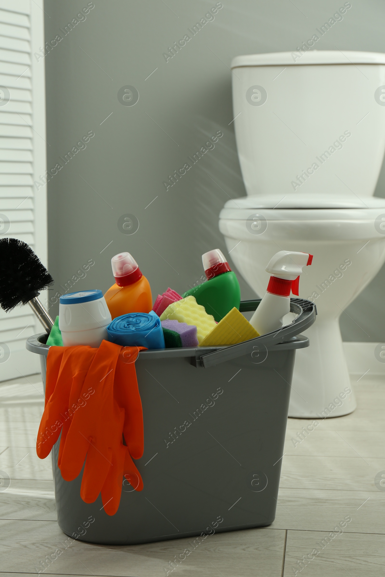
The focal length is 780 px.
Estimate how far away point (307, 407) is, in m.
1.521
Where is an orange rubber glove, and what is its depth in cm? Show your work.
Pixel: (100, 434)
Edge pixels: (93, 501), (104, 340)
Size in pixels = sqrt((104 - 93)^2 + (501 - 340)^2) = 161 px
Real size: about 20.0 cm
Depth = focal length * real size / size in pixels = 780 * 20.0 / 161 = 96.9 cm
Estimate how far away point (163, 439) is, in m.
1.026
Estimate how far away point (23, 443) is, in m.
1.372
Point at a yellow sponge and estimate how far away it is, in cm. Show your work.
Pixel: (230, 330)
Edge pixels: (199, 343), (249, 323)
Size in pixels = sqrt((249 - 199)^2 + (343 - 323)^2) = 54 px
Real size: about 7.1 cm
Depth = focal length * real size / size in pixels = 780 * 7.1 / 54 = 102.6 cm
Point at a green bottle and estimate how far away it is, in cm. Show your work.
Pixel: (217, 286)
Edge pixels: (214, 249), (219, 321)
Size in pixels = sqrt((219 - 214)^2 + (321 - 249)^2) = 72 px
Real size: about 10.8 cm
Depth = focal length * real size / size in pixels = 780 * 10.8 / 72 = 117.0 cm
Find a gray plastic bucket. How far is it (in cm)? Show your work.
Pixel: (199, 440)
Edge pixels: (100, 541), (314, 306)
Size in pixels = sqrt((314 - 100)^2 + (541 - 306)^2) = 318 px
Real size: about 42.5 cm
Depth = focal length * real size / size in pixels = 780 * 42.5 / 318 = 104.2 cm
